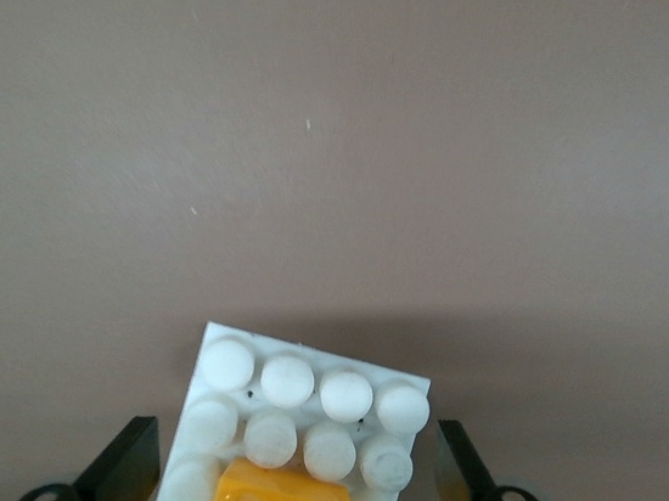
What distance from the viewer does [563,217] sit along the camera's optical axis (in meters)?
0.282

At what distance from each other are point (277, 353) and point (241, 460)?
0.059 meters

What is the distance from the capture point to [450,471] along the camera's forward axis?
0.427ft

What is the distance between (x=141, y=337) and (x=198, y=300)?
36 millimetres

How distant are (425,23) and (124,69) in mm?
168

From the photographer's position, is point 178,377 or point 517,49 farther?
point 517,49

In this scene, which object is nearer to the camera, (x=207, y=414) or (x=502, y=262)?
(x=207, y=414)

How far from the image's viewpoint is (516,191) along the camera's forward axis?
27.8 centimetres

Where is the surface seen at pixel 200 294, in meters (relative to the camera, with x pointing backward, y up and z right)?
(-0.255, -0.024, -0.073)

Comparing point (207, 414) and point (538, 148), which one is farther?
point (538, 148)

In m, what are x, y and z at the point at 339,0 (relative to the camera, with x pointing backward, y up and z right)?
(-0.262, 0.140, 0.003)

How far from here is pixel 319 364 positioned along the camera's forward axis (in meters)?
0.257

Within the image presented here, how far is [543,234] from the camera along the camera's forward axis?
281mm

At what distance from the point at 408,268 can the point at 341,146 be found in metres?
0.078

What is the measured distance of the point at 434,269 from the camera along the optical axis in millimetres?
272

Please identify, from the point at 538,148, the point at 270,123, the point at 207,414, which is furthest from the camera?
the point at 538,148

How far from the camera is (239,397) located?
25.4 centimetres

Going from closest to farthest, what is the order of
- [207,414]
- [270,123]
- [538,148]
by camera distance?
[207,414], [270,123], [538,148]

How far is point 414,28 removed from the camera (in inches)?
10.55

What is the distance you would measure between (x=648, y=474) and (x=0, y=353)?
383mm

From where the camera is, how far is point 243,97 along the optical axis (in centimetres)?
25.6

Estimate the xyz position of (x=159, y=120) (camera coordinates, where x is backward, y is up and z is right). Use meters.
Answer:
(-0.250, 0.069, -0.093)

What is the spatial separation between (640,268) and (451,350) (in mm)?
130
